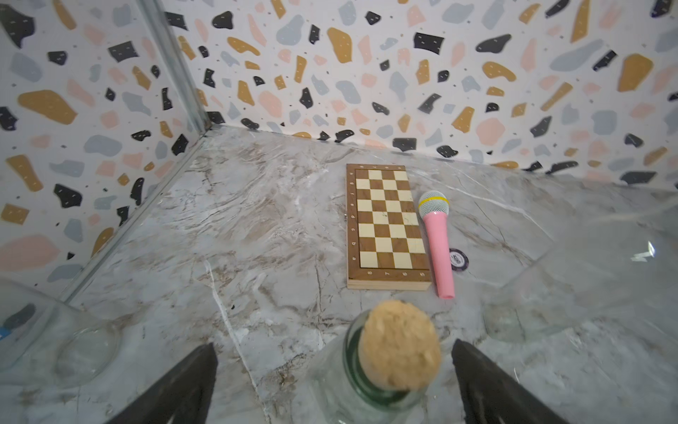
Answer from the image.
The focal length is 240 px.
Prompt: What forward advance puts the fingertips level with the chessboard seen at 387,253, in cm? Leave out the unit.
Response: 23.9

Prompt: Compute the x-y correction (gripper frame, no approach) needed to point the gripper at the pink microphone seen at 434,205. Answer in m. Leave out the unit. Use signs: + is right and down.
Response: 0.168, 0.071

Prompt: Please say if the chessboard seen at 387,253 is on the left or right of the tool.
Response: right

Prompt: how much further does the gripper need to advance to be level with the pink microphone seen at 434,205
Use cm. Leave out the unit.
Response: 30.5

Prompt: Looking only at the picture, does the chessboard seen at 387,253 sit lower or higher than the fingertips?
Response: higher

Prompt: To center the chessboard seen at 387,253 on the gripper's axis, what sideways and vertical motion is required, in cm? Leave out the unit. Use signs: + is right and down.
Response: 8.0, 11.8

